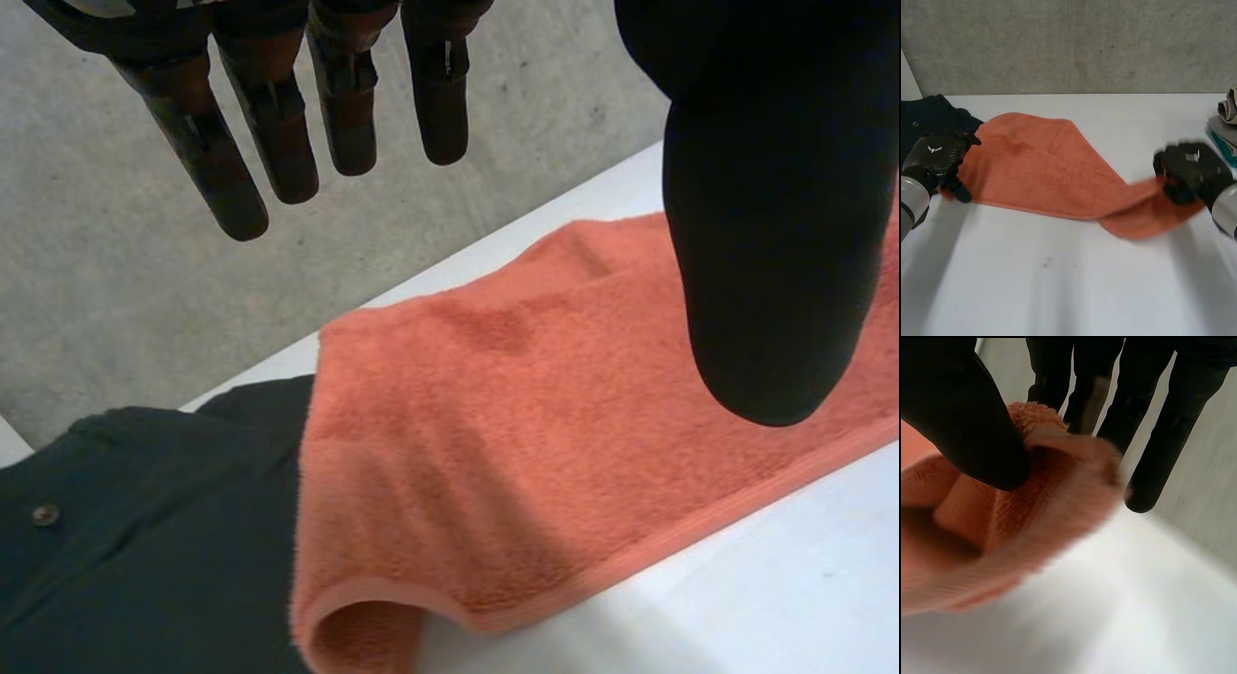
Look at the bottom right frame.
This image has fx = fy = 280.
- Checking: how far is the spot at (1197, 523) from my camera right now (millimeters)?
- Depth: 640 mm.
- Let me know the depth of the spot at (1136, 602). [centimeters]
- Approximately 32 cm.
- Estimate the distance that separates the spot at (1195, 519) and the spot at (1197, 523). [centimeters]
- About 1 cm.
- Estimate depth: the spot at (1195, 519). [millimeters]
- I'd estimate 641 mm.
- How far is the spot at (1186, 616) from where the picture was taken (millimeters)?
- Estimated at 343 mm.
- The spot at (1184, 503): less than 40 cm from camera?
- no
